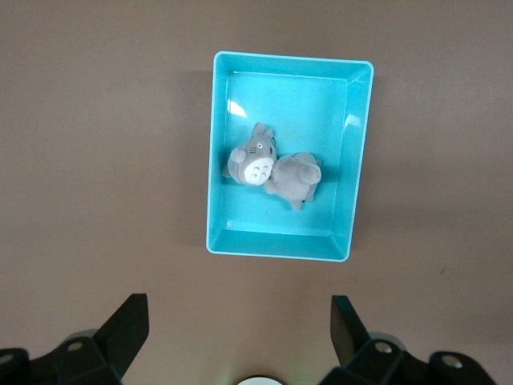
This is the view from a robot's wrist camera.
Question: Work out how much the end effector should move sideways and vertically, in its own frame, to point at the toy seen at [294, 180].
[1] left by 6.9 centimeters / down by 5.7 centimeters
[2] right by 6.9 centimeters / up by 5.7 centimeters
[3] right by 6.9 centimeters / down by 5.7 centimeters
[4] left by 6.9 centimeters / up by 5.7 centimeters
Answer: [2] right by 6.9 centimeters / up by 5.7 centimeters

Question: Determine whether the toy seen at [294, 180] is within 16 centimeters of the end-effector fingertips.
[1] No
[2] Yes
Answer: [1] No

